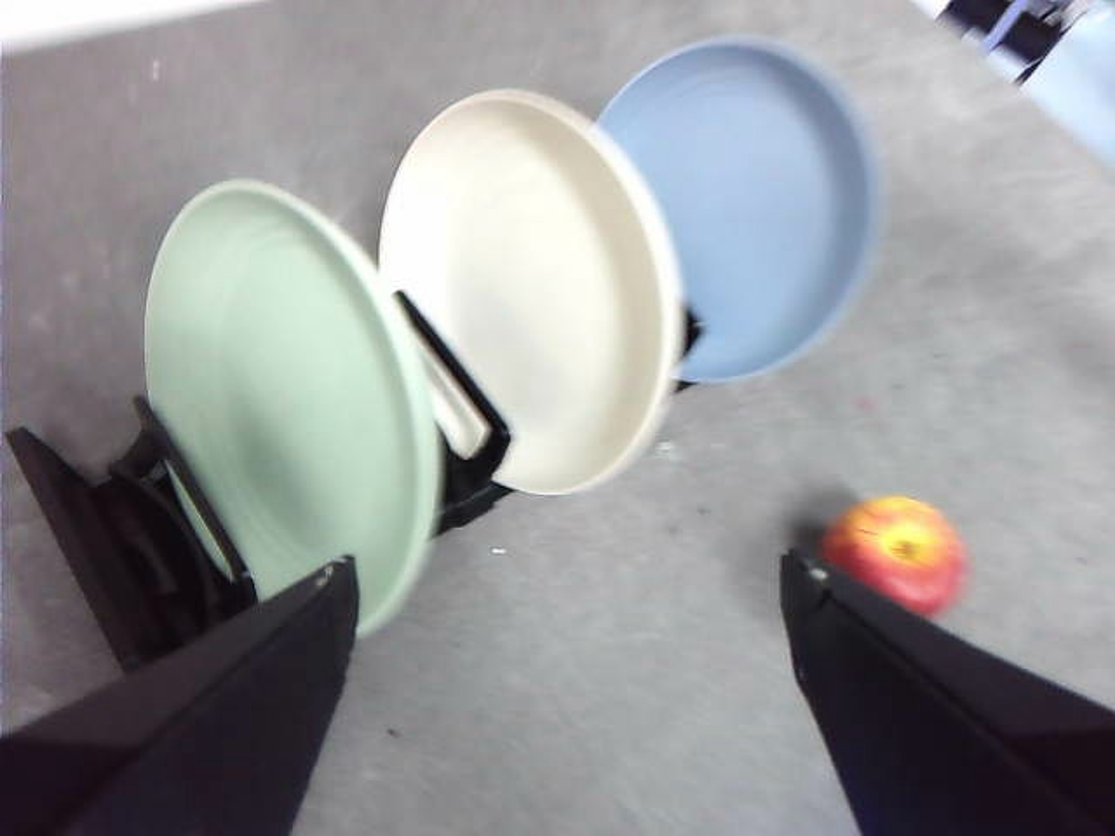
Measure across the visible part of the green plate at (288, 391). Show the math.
Actual size ≈ 19.4 cm
Opposite edges: (189, 203), (407, 591)
Size in the image = √((407 − 189)² + (591 − 203)²) = 445 px
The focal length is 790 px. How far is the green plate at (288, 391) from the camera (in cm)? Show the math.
Distance from the camera = focal length × actual size ÷ size in the image = 790 × 19.4 ÷ 445 = 34.4 cm
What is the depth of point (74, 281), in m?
0.467
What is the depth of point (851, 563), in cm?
43.8
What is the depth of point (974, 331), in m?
0.618
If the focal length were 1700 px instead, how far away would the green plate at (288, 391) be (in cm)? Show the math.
Distance from the camera = focal length × actual size ÷ size in the image = 1700 × 19.4 ÷ 445 = 74.1 cm
